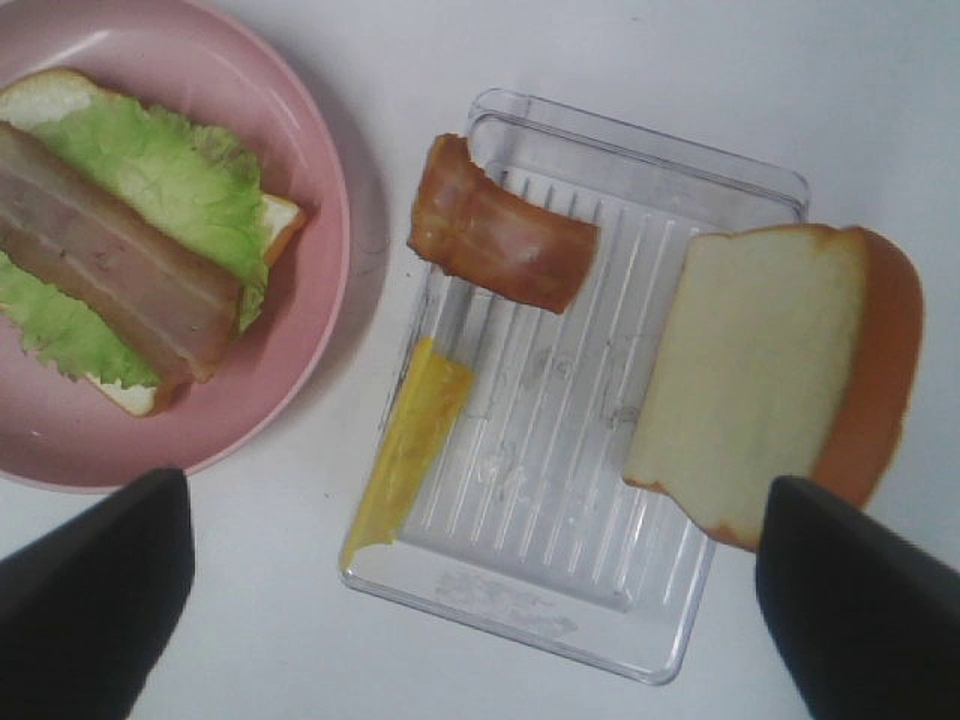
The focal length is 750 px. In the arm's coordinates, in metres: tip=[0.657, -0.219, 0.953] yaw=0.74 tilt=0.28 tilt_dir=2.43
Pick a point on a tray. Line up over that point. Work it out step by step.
Tray: pixel (525, 543)
Spot straight below the gripper: (484, 364)
Error right in the picture ≈ 0.018 m
Error up in the picture ≈ -0.077 m
Picture right, in the arm's axes = (cos(yaw), sin(yaw)) = (cos(0.74), sin(0.74)) = (0.738, 0.674)
Picture up, in the arm's axes = (-sin(yaw), cos(yaw)) = (-0.674, 0.738)
Move = error right × picture right + error up × picture up = 0.018 × (0.738, 0.674) + (-0.077) × (-0.674, 0.738) = (0.065, -0.045) m
Goal = tip + move = (0.657, -0.219) + (0.065, -0.045) = (0.722, -0.264) m
Distance to move = √(0.065² + (-0.045)²) = 0.079 m
Lined up before moving (within 0.02 m)? 0.079 ≥ 0.02, so no
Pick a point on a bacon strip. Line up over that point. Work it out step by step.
Bacon strip: pixel (161, 296)
Spot straight below the gripper: (484, 364)
Error right in the picture ≈ -0.128 m
Error up in the picture ≈ 0.029 m
Picture right, in the arm's axes = (cos(yaw), sin(yaw)) = (cos(0.74), sin(0.74)) = (0.738, 0.674)
Picture up, in the arm's axes = (-sin(yaw), cos(yaw)) = (-0.674, 0.738)
Move = error right × picture right + error up × picture up = -0.128 × (0.738, 0.674) + 0.029 × (-0.674, 0.738) = (-0.114, -0.065) m
Goal = tip + move = (0.657, -0.219) + (-0.114, -0.065) = (0.543, -0.284) m
Distance to move = √((-0.114)² + (-0.065)²) = 0.131 m
Lined up before moving (within 0.02 m)? 0.131 ≥ 0.02, so no
